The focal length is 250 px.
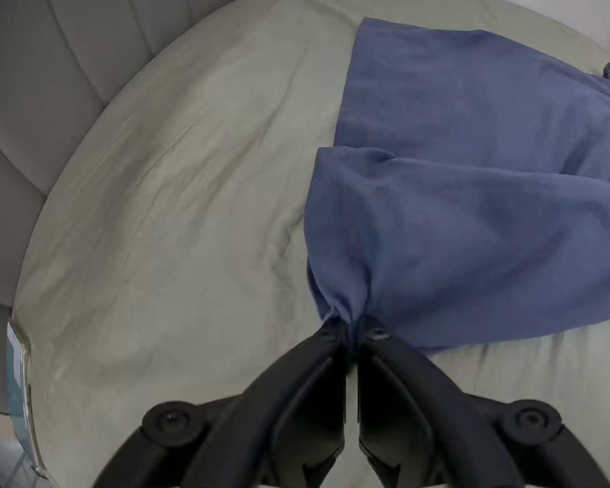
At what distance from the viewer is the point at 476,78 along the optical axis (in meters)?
0.17

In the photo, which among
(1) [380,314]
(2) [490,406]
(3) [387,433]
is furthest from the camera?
(1) [380,314]

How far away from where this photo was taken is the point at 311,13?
28.9 centimetres

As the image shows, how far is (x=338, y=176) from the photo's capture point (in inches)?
5.44

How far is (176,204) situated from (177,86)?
18.9 cm

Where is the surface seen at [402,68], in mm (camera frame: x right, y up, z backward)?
(86, 165, -188)

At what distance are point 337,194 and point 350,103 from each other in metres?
0.10

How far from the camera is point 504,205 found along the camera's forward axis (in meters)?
0.11

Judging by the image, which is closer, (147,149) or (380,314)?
(380,314)

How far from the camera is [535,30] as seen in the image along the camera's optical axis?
23.4 cm

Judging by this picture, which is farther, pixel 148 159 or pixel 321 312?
pixel 148 159

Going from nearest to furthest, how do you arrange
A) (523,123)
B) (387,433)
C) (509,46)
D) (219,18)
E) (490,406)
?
(490,406) < (387,433) < (523,123) < (509,46) < (219,18)

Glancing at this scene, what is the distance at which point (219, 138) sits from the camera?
0.612 ft

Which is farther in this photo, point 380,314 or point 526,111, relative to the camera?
point 526,111

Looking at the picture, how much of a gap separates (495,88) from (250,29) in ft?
1.16

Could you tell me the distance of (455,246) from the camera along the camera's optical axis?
0.11m

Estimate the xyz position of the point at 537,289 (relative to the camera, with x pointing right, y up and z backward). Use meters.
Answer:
(0.123, -0.030, -0.097)

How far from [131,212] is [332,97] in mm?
188

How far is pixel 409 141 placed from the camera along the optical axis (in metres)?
0.15

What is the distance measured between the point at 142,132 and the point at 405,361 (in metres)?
0.29

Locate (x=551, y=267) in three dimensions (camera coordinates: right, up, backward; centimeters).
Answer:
(13.5, -1.9, -9.5)

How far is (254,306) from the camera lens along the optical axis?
13.1 cm

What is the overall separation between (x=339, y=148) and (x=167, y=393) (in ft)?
0.59
